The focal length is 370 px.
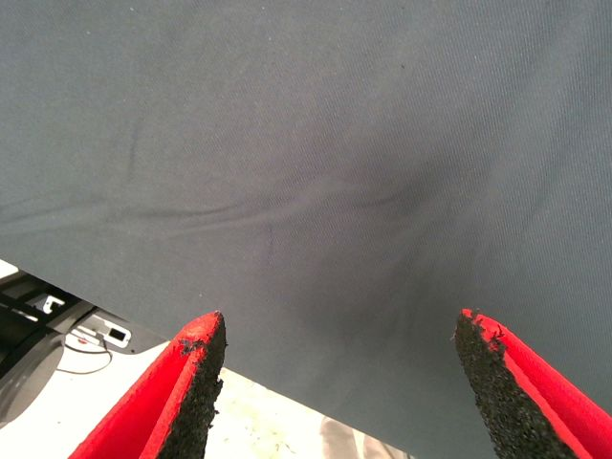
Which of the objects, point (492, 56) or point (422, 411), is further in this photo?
point (422, 411)

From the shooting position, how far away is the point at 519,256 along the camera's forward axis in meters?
0.189

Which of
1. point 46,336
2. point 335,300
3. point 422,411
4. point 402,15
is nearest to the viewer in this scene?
point 402,15

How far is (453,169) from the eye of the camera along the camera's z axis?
6.82 inches

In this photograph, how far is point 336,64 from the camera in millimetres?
158

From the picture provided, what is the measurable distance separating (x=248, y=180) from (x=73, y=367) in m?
1.535

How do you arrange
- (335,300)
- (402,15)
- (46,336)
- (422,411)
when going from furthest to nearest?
(46,336) > (422,411) > (335,300) > (402,15)

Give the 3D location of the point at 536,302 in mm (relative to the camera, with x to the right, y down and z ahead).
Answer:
(124, 36, 199)

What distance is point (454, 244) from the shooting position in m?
0.188

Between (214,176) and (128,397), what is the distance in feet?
0.420

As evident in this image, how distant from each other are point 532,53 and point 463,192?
0.211ft

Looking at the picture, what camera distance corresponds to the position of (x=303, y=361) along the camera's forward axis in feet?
0.721

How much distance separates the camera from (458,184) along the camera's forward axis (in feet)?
0.576

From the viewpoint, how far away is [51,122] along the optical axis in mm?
172

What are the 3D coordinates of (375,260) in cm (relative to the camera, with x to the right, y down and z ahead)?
(3.5, 1.3, 19.3)

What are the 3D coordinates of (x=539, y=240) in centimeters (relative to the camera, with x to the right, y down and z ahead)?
(11.7, 0.2, 18.5)

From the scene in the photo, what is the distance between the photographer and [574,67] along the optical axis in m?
0.155

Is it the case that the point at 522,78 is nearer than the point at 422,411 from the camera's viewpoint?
Yes

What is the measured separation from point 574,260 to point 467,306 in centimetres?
5.8

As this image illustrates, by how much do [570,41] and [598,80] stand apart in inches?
0.85

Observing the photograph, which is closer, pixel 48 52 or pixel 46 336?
pixel 48 52

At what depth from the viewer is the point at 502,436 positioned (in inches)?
2.98

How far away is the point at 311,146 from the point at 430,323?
0.386 feet
